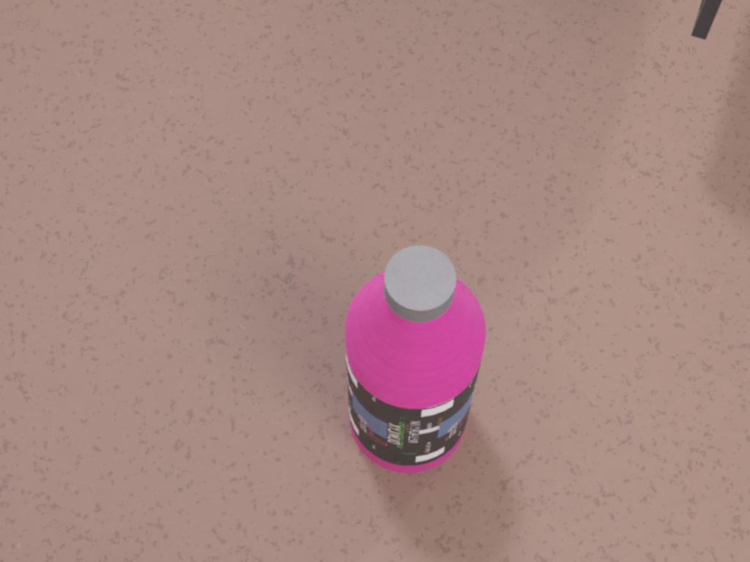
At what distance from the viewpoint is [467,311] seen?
539 millimetres

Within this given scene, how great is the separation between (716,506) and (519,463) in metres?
0.108

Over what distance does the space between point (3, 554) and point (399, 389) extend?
0.250 meters

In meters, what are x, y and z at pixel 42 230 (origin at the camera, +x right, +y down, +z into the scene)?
(-0.198, -0.030, 0.721)

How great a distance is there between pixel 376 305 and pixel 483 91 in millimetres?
274

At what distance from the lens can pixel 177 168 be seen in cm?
73.9

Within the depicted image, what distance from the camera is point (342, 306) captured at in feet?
2.300

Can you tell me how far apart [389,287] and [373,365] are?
0.052 meters

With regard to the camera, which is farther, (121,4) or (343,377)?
(121,4)

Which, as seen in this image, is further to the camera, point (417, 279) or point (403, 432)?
point (403, 432)

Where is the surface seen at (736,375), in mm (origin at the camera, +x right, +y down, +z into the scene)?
(205, 53, 684)

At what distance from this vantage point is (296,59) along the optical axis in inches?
30.40

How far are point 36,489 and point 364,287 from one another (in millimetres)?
231

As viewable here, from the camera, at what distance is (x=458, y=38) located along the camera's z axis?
779 mm

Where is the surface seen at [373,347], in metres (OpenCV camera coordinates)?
(0.000, 0.029, 0.535)

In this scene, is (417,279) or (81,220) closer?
(417,279)

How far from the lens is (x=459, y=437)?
0.650 meters

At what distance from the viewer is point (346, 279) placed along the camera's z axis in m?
0.708

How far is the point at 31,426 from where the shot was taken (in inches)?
26.38

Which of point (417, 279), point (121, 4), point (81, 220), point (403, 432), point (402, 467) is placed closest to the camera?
point (417, 279)

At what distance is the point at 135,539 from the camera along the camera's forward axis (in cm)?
64.4

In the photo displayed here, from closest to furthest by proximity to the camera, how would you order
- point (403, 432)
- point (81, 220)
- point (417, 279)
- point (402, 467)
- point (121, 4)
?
point (417, 279) < point (403, 432) < point (402, 467) < point (81, 220) < point (121, 4)

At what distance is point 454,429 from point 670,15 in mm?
338
